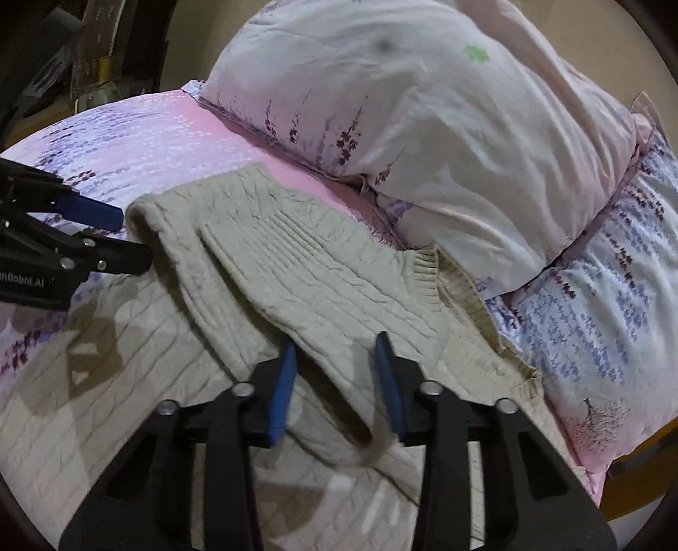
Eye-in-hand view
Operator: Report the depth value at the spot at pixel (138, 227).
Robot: 12.1 cm
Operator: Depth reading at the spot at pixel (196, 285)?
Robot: 11.7 cm
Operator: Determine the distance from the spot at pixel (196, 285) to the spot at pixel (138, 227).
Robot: 5.9 cm
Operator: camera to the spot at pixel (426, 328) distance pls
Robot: 16.2 cm
